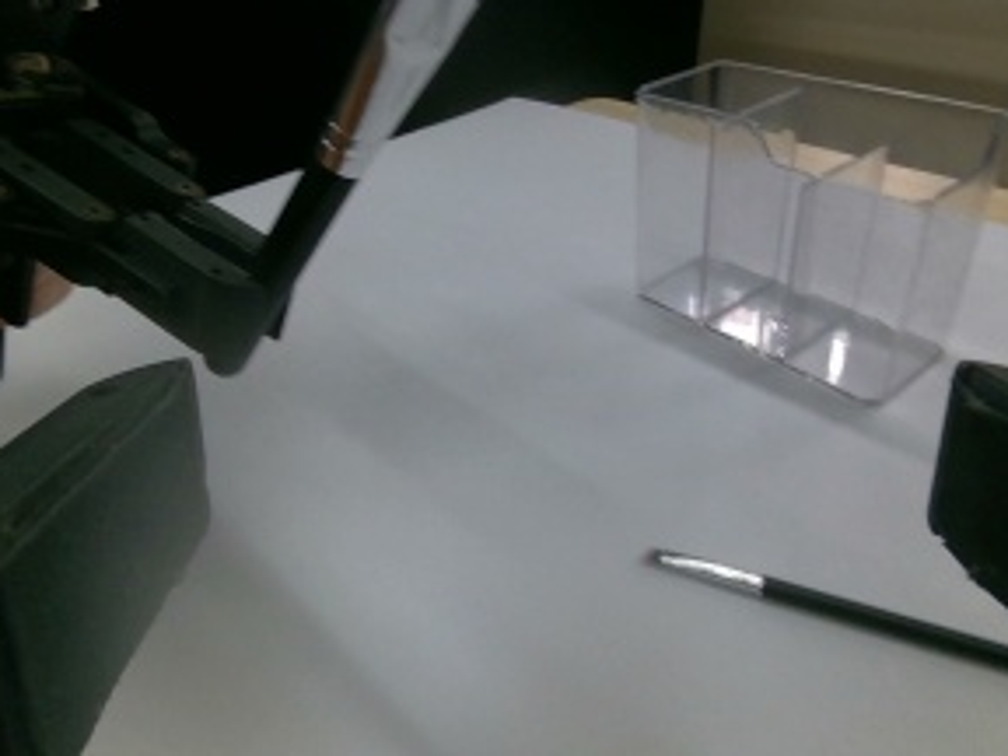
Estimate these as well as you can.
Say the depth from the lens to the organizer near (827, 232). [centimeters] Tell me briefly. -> The organizer near (827, 232) sits 27.2 centimeters from the camera.
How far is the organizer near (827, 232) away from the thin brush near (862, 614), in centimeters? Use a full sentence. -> Going straight from the organizer near (827, 232) to the thin brush near (862, 614) covers 13.0 centimeters.
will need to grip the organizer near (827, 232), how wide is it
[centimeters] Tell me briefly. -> Edge to edge, the organizer near (827, 232) spans 13.2 centimeters.
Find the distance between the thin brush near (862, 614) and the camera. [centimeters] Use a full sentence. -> The thin brush near (862, 614) is at a depth of 21.5 centimeters.
